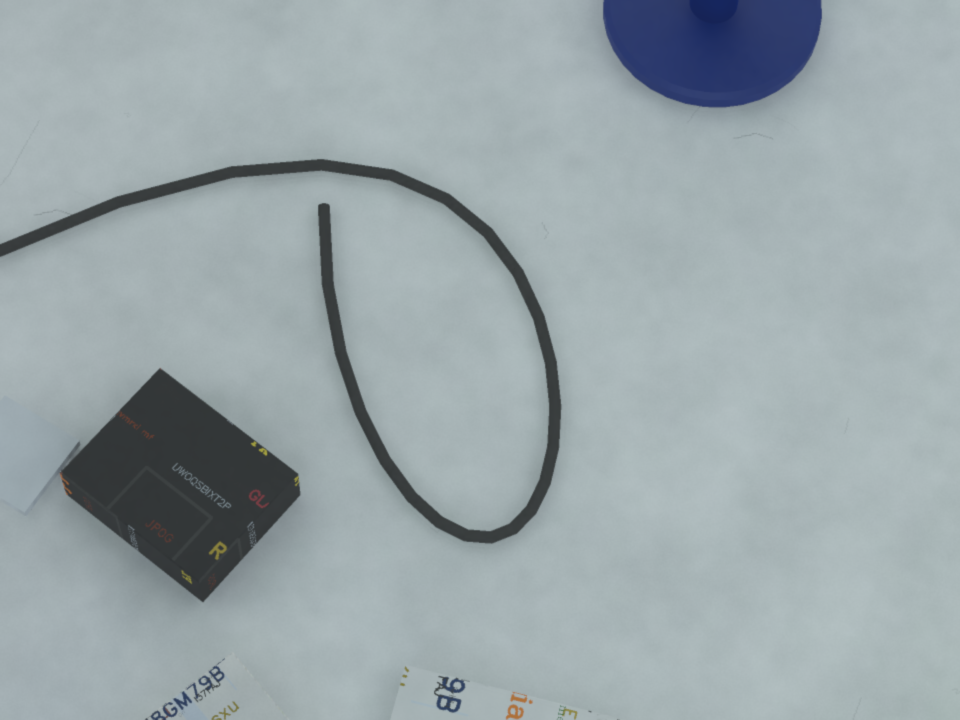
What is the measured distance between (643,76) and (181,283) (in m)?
0.279

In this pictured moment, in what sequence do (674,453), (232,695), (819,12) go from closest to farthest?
1. (232,695)
2. (674,453)
3. (819,12)

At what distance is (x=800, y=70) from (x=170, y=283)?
368mm

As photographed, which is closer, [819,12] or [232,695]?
[232,695]

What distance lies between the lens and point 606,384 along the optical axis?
1.426m

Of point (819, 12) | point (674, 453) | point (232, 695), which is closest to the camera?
point (232, 695)

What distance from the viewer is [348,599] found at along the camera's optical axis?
137.2 centimetres

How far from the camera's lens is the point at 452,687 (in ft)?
4.391

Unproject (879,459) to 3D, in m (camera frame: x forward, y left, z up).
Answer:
(1.411, -0.208, -0.052)

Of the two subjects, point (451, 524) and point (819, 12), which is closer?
point (451, 524)

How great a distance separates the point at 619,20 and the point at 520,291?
0.173 metres

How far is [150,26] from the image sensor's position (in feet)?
4.969

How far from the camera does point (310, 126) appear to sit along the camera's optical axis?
4.886ft

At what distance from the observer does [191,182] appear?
1.466m

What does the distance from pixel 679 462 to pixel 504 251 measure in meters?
0.150

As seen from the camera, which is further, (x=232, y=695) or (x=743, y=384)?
(x=743, y=384)

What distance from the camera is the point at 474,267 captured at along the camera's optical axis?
1.454 meters

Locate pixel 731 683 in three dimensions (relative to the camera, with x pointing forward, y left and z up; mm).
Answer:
(1357, -126, -162)

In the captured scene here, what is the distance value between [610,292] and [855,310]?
13.1 centimetres

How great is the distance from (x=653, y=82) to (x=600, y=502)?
247mm

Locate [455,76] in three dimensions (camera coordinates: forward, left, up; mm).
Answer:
(1505, 14, 157)

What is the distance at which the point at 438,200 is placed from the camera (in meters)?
1.467

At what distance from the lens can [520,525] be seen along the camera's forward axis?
138.5cm
